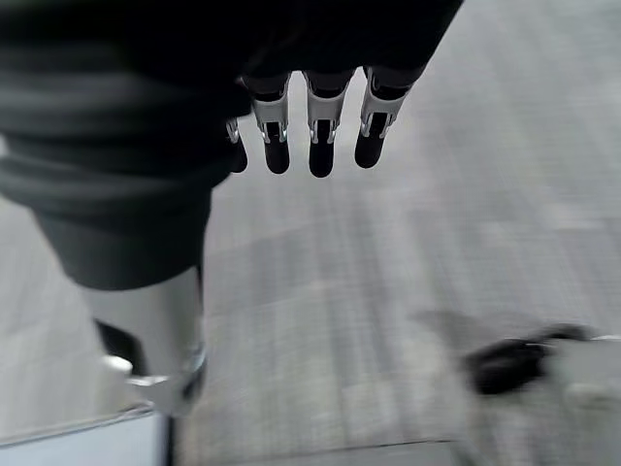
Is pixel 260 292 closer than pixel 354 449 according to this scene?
No

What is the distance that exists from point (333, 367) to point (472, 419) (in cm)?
23.6

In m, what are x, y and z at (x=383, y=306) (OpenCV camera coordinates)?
(0.170, 0.114, 0.591)

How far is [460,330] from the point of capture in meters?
0.528

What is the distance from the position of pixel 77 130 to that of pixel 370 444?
0.622 m

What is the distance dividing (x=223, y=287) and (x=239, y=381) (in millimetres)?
222

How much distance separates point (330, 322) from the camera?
24.51 inches

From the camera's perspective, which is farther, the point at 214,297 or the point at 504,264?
the point at 214,297

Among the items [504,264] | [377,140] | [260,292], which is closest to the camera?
[377,140]

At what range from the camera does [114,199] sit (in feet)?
0.173

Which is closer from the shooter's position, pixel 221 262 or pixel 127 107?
pixel 127 107

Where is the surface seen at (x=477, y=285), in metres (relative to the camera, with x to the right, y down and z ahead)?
(0.320, 0.068, 0.539)

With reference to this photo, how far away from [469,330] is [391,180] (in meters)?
0.332

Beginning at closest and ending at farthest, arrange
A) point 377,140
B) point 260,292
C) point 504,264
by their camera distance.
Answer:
point 377,140
point 504,264
point 260,292

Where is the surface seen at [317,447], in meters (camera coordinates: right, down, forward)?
(0.041, 0.365, 0.561)

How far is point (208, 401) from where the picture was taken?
26.40 inches

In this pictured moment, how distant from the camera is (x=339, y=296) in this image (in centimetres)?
63.2

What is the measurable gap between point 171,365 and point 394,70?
114 mm

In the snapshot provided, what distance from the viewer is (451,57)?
0.699m

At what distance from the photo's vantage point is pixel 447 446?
1.591 feet

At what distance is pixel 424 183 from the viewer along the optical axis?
631mm

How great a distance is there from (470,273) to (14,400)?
1045mm

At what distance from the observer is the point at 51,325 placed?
77.3 cm
